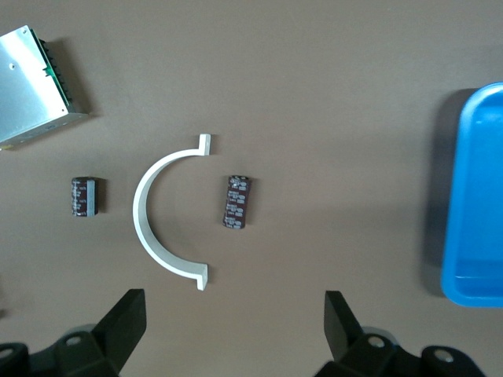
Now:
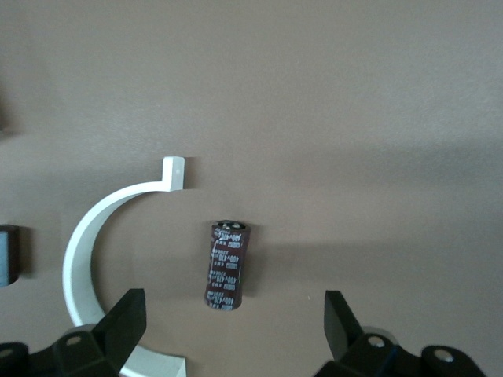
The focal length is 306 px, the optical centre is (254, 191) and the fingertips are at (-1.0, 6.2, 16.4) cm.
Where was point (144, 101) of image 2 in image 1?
[184, 97]
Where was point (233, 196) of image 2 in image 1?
[242, 160]
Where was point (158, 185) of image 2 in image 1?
[195, 151]
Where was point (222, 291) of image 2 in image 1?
[234, 217]
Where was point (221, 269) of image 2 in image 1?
[234, 203]
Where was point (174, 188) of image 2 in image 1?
[205, 154]
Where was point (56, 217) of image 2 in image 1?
[123, 172]
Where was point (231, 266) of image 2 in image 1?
[240, 201]
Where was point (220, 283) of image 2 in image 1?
[233, 212]
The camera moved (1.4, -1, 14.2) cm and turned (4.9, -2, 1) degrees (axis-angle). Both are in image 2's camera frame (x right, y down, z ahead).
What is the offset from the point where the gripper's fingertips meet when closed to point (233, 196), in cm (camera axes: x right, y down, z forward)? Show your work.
In image 1: (242, 160)
Lens distortion: small, but the point shifts too little to triangulate reliably
Depth: about 23.8 cm
Right of the camera = (x - centre x) * depth / focal length = (233 - 254) * 23.8 / 306 = -1.6 cm
Down from the camera = (y - centre y) * depth / focal length = (196 - 191) * 23.8 / 306 = 0.4 cm
Offset = (right, down, depth) - fingertips = (-1.6, 0.4, 23.8) - (-1.0, 6.2, 16.4) = (-0.6, -5.8, 7.4) cm
Between the fingers? no
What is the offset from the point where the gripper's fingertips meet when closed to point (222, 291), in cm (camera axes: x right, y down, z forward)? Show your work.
In image 1: (234, 217)
Lens distortion: small
With the camera's turn undone = (234, 217) rotated by (-4.9, 2, -1) degrees = (245, 244)
Shift in y = 244 - 291 = -47 px
Pixels from centre = 244 - 191 = 53 px
Depth = (focal length * move down - pixels from centre * move ahead) / shift = (306 * (-1) - 53 * 14.2) / (-47) = (-306 - 752.6) / (-47) = -1058.6 / (-47) = 22.5 cm
Right of the camera = (x - centre x) * depth / focal length = (222 - 254) * 22.5 / 306 = -2.4 cm
Down from the camera = (y - centre y) * depth / focal length = (291 - 191) * 22.5 / 306 = 7.4 cm
Offset = (right, down, depth) - fingertips = (-2.4, 7.4, 22.5) - (-1.0, 6.2, 16.4) = (-1.4, 1.2, 6.1) cm
Between the fingers? no
